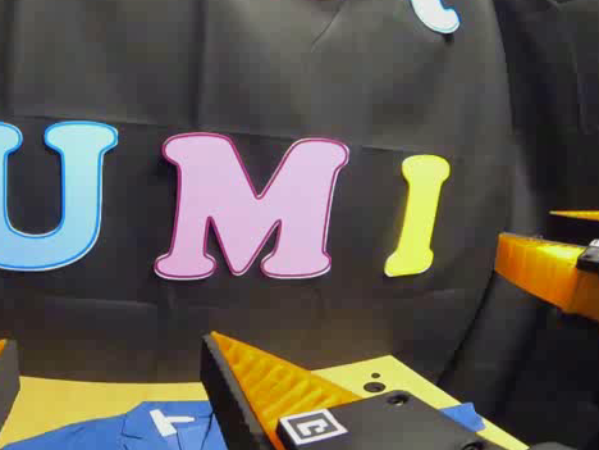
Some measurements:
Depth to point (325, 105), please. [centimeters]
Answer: Roughly 74.3 centimeters from the viewpoint.
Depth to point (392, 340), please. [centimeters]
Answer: Roughly 97.5 centimeters from the viewpoint.
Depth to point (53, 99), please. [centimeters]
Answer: Roughly 53.9 centimeters from the viewpoint.
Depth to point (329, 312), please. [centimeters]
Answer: Roughly 86.3 centimeters from the viewpoint.
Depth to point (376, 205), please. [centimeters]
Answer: Roughly 85.0 centimeters from the viewpoint.
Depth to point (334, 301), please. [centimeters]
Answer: Roughly 86.1 centimeters from the viewpoint.
